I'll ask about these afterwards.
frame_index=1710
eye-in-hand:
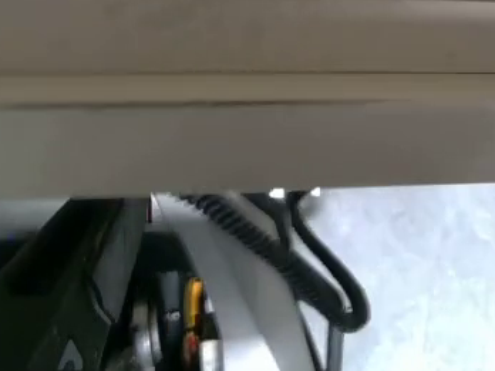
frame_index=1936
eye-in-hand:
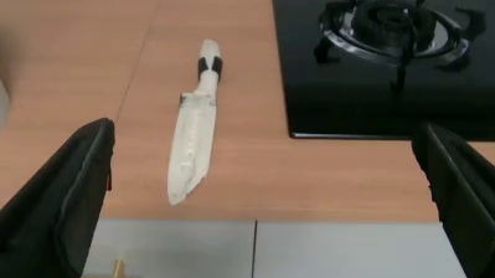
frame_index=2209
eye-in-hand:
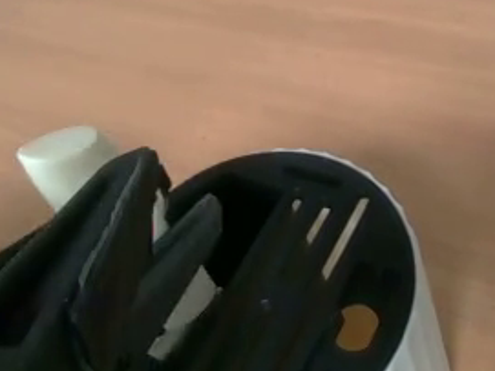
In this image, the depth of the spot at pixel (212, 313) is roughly 264 mm.
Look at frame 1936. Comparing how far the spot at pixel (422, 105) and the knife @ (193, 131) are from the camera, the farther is the spot at pixel (422, 105).
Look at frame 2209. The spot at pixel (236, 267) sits 282 mm from the camera.
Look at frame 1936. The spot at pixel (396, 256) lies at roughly 450 mm from the camera.
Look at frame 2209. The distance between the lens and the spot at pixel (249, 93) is 671 mm.
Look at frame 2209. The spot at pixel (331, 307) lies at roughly 246 mm from the camera.
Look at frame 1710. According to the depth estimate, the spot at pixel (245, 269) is 508 mm from the camera.
